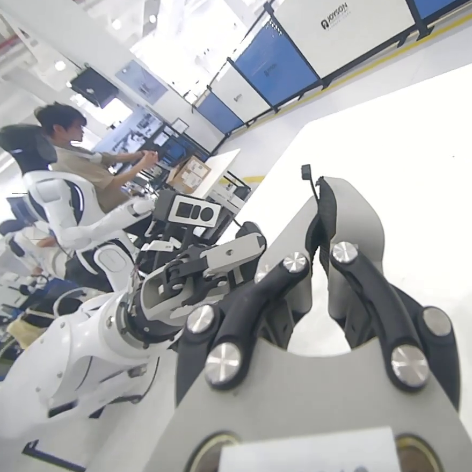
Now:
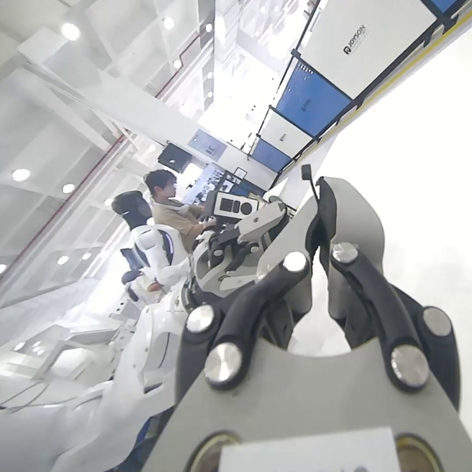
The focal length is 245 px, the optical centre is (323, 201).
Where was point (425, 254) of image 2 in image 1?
hidden
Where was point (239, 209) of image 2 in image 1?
[199, 215]
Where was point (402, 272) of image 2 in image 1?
hidden
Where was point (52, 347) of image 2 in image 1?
out of view
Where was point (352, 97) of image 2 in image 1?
[320, 76]
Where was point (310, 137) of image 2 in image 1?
[268, 106]
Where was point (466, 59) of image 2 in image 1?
[452, 107]
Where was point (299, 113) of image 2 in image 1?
[261, 75]
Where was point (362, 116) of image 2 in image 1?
[336, 117]
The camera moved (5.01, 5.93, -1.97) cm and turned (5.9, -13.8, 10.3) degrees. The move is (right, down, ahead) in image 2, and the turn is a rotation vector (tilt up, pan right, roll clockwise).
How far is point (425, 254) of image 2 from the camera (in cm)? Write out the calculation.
In image 1: hidden, so can't triangulate
Depth by eye ≈ 24.4 cm
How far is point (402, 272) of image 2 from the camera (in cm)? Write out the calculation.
In image 1: hidden, so can't triangulate
Depth by eye ≈ 25.8 cm
